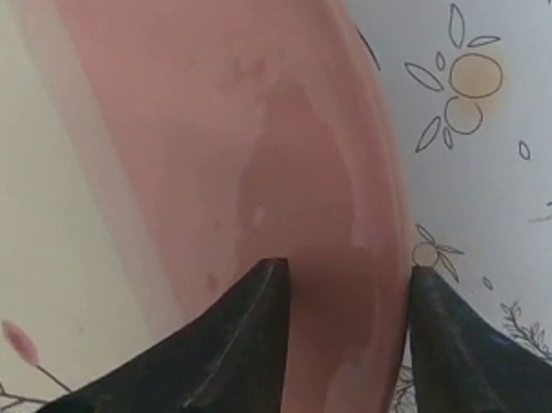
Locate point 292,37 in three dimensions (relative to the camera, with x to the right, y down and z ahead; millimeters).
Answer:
(4, -35, 147)

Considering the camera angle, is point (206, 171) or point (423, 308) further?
point (206, 171)

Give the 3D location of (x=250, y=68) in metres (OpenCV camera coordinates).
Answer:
(-0.005, -0.029, 0.152)

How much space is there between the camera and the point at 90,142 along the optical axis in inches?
6.66

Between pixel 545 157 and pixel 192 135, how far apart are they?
84 millimetres

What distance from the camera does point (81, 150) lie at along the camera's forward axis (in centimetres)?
17.0

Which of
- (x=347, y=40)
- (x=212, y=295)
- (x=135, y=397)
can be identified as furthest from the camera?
(x=212, y=295)

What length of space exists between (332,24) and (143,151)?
0.052 meters

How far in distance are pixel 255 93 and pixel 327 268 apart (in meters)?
0.040

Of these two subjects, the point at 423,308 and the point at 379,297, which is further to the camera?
the point at 379,297

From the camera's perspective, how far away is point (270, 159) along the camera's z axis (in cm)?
15.4

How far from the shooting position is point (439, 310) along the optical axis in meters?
0.112

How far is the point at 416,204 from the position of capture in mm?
179

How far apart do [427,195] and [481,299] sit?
0.030 metres

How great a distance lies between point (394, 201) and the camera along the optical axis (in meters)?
0.147

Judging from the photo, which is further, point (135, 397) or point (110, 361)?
point (110, 361)

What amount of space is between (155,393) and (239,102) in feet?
0.276

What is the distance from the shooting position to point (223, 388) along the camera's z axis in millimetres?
84

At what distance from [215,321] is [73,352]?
7.9 cm

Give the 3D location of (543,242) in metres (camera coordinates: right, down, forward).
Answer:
(0.066, 0.009, 0.170)

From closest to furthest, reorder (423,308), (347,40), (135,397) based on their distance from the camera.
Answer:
(135,397) → (423,308) → (347,40)

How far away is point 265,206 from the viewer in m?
0.156

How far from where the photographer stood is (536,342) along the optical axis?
0.567 feet
